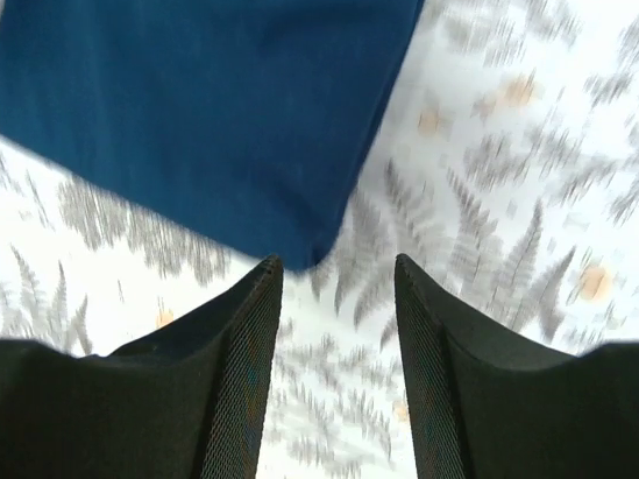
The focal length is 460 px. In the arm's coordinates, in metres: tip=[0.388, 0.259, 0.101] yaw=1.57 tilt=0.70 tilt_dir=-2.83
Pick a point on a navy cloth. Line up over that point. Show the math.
Navy cloth: pixel (205, 65)
Going straight down, the gripper lands at: (383, 207)
Offset right in the picture ≈ -0.084 m
Offset up in the picture ≈ 0.069 m
Picture right, in the arm's axes = (cos(yaw), sin(yaw)) = (cos(1.57), sin(1.57)) = (0.001, 1.000)
Picture up, in the arm's axes = (-sin(yaw), cos(yaw)) = (-1.000, 0.001)
Move = offset right × picture right + offset up × picture up = -0.084 × (0.001, 1.000) + 0.069 × (-1.000, 0.001) = (-0.069, -0.084) m
New position = tip + move = (0.388, 0.259) + (-0.069, -0.084) = (0.319, 0.175) m
Distance to move = √((-0.069)² + (-0.084)²) = 0.109 m
Already lined up (within 0.02 m)? 0.109 ≥ 0.02, so no
